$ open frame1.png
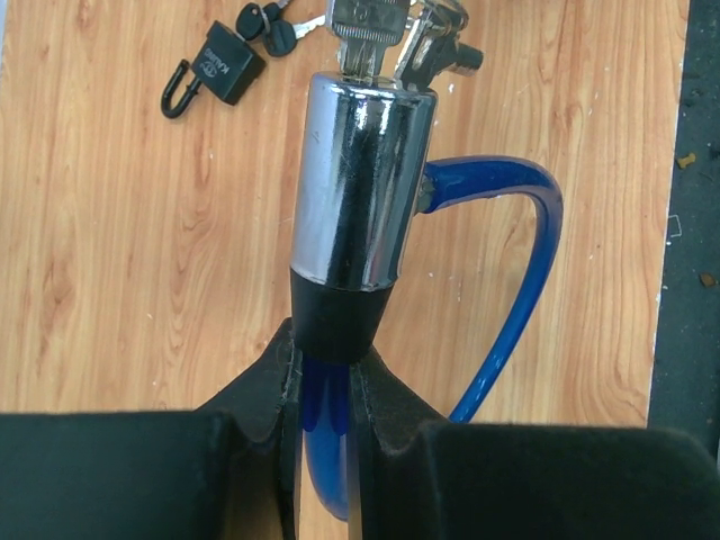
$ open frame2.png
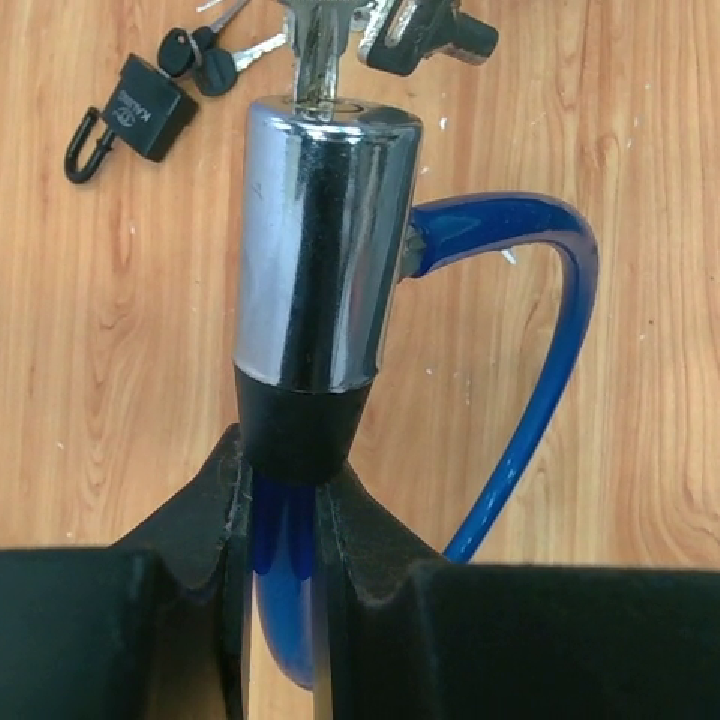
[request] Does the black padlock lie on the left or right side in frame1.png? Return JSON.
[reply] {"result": "left"}
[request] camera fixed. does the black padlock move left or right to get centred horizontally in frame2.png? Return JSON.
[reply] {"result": "right"}
